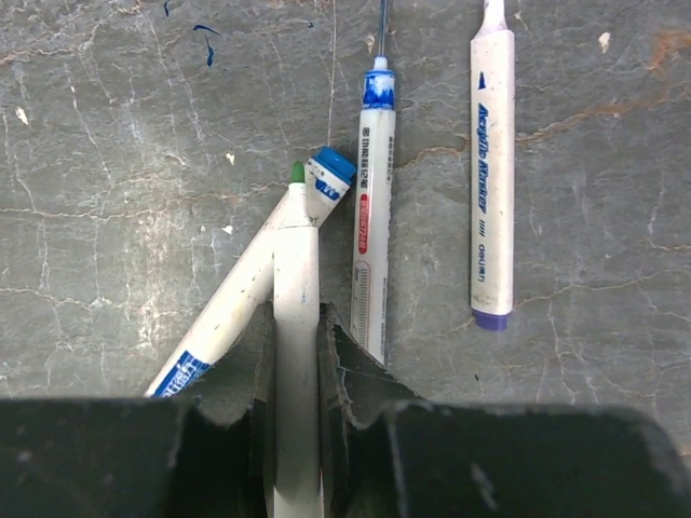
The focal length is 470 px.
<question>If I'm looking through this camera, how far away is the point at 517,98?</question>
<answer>0.154 m</answer>
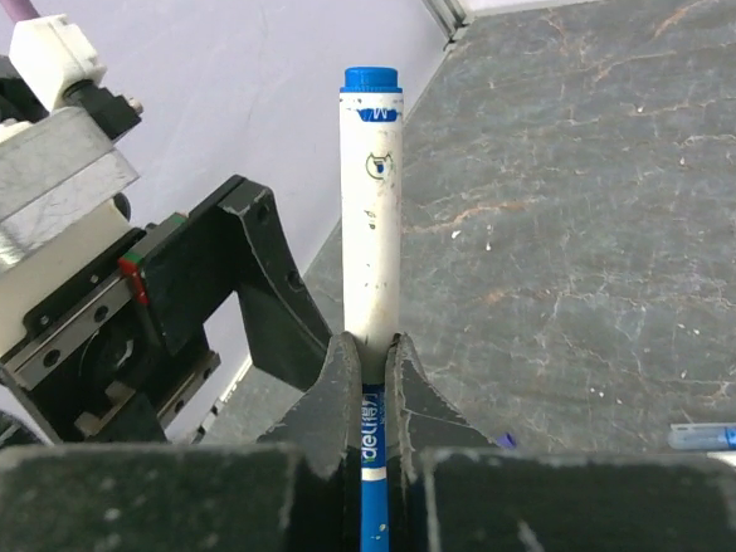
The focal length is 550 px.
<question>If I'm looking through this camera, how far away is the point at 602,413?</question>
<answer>0.380 m</answer>
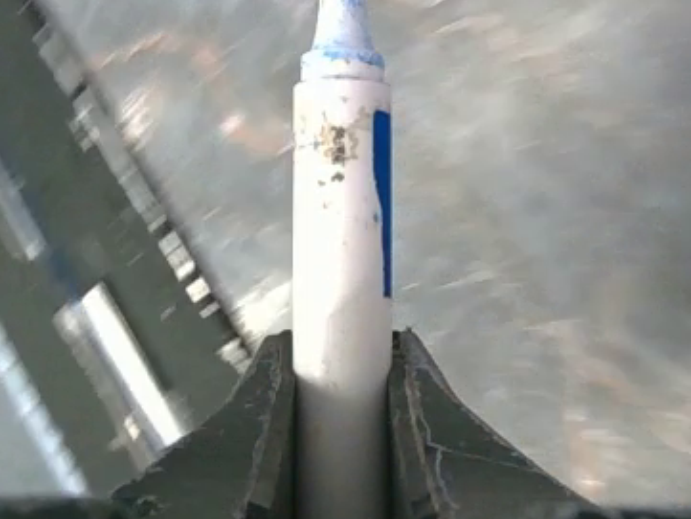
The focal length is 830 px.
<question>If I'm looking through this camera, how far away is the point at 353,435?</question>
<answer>0.116 m</answer>
